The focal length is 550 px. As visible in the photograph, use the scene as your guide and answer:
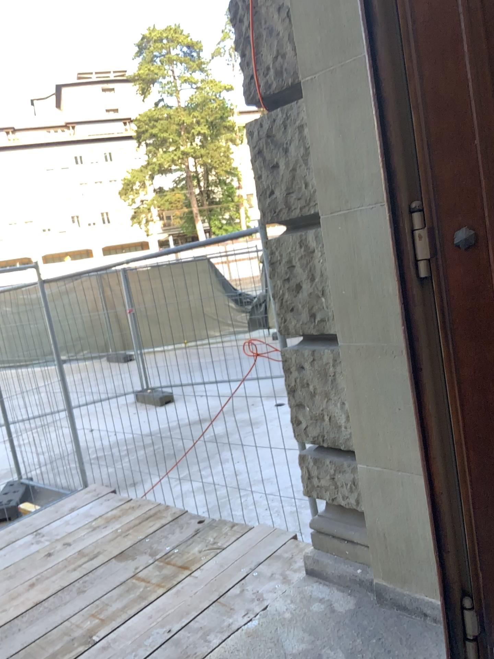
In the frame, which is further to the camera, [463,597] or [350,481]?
[350,481]

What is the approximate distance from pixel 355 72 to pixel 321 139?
0.91ft

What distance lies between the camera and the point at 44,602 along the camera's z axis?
111 inches

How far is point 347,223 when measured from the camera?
6.84 feet

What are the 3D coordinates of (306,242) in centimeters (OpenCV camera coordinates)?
(26, -34, 235)

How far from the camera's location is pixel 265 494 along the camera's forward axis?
429 cm

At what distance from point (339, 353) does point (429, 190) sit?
2.73 feet

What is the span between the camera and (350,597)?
7.86 feet

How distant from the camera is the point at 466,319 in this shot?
5.41 ft

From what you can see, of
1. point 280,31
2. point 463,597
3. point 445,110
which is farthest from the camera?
point 280,31

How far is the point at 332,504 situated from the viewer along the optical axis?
2523 millimetres

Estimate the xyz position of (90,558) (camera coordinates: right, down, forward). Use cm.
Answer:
(-89, 135, 316)

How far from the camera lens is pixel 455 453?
1.77 metres

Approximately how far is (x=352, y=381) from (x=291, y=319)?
0.41 metres

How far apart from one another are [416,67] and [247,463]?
13.0 feet

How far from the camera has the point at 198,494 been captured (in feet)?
15.0

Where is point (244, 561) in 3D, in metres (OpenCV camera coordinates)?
(-0.01, 1.24, 2.86)

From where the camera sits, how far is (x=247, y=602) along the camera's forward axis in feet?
8.20

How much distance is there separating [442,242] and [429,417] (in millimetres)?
561

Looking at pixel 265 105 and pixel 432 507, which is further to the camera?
pixel 265 105

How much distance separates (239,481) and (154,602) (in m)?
2.06

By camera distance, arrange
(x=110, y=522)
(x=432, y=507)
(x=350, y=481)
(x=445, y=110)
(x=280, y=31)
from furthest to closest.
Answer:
(x=110, y=522)
(x=350, y=481)
(x=280, y=31)
(x=432, y=507)
(x=445, y=110)

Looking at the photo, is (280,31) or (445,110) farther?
(280,31)
